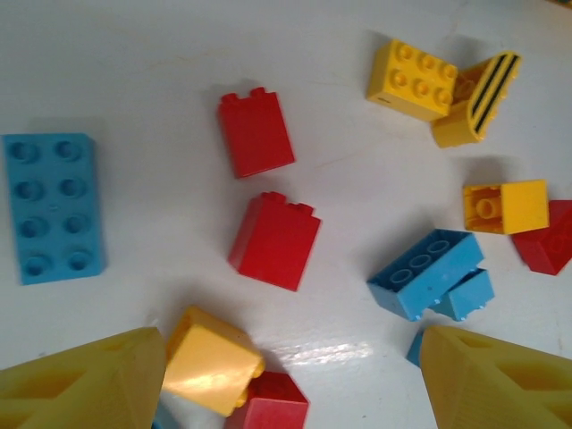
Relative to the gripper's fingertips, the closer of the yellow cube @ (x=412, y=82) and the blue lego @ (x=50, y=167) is the blue lego.
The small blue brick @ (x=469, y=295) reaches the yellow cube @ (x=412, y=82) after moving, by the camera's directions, 3.6 cm left, 12.5 cm up and 0.4 cm back.
